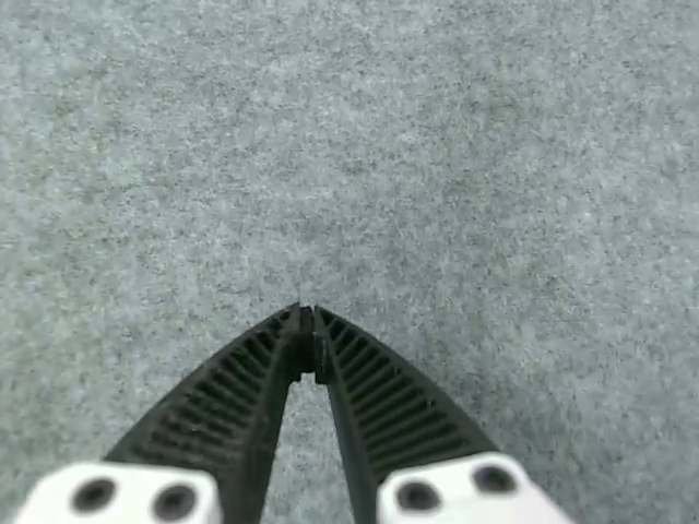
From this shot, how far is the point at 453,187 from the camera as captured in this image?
19.3 centimetres

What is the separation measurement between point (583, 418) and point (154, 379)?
14.8cm

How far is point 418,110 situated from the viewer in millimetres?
201

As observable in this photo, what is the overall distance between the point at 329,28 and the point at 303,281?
0.108 metres

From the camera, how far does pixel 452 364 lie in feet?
0.574

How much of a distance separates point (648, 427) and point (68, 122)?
9.38 inches

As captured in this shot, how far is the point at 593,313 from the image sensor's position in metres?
0.185

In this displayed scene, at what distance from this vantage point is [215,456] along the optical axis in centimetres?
8.3

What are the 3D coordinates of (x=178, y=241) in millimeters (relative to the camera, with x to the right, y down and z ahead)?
(-60, -4, 179)

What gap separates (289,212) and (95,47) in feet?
0.336

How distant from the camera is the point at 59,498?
0.235ft

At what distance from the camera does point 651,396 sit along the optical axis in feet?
0.585

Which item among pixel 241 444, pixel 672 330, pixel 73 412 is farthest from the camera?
pixel 672 330

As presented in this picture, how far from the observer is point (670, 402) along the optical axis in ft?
0.586

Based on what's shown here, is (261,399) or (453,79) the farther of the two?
(453,79)

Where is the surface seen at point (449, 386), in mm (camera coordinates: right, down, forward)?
(36, 46, 173)

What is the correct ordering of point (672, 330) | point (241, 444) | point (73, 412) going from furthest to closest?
point (672, 330)
point (73, 412)
point (241, 444)

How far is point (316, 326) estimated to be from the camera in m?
0.127

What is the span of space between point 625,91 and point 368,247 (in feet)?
0.428

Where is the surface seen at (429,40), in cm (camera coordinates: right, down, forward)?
(3.6, -9.0, 20.9)

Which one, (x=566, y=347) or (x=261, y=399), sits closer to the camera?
(x=261, y=399)

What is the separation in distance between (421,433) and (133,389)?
11.2 cm

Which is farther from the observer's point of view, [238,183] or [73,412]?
[238,183]
